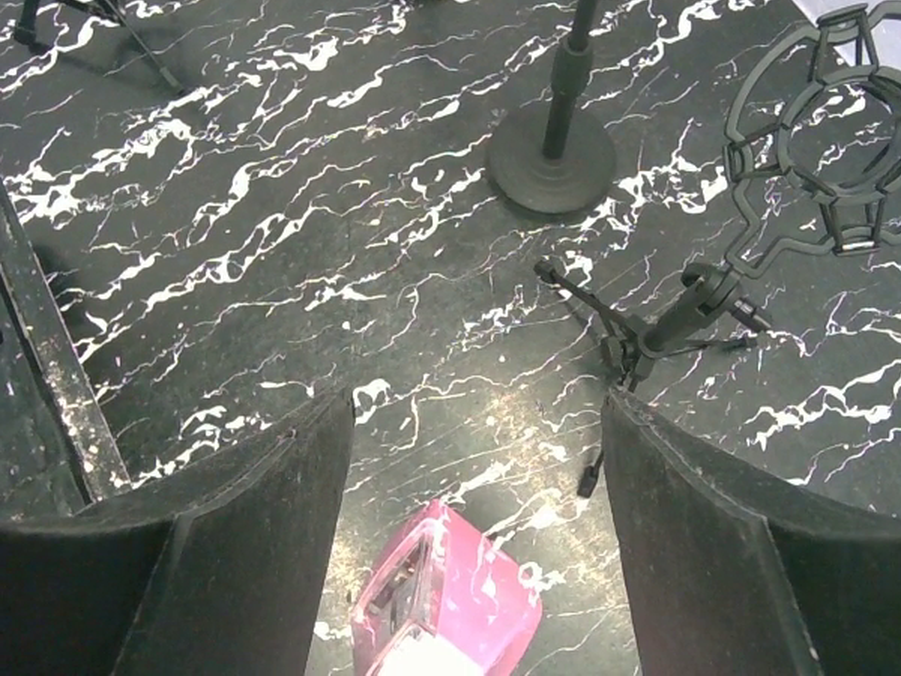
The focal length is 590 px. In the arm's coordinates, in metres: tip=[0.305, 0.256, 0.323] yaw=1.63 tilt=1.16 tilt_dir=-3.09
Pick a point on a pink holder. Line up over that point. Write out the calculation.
Pink holder: pixel (445, 607)
Going straight down, the gripper lands at: (476, 467)
Offset right in the image ≈ -0.013 m
Offset up in the image ≈ -0.070 m
Image right, in the arm's axes = (cos(yaw), sin(yaw)) = (cos(1.63), sin(1.63)) = (-0.059, 0.998)
Image up, in the arm's axes = (-sin(yaw), cos(yaw)) = (-0.998, -0.059)
Move = offset right × image right + offset up × image up = -0.013 × (-0.059, 0.998) + (-0.070) × (-0.998, -0.059) = (0.071, -0.009) m
Goal = tip + move = (0.305, 0.256) + (0.071, -0.009) = (0.376, 0.247) m
Distance to move = √(0.071² + (-0.009)²) = 0.072 m
Lined up to begin with (within 0.02 m)? 0.072 ≥ 0.02, so no
